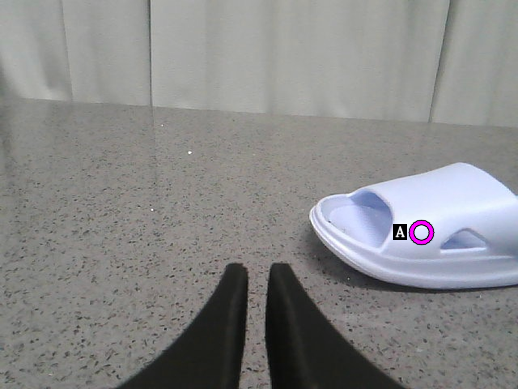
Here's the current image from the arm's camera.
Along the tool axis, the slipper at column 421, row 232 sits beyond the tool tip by 12 cm.
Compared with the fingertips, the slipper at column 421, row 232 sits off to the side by 10 cm to the right.
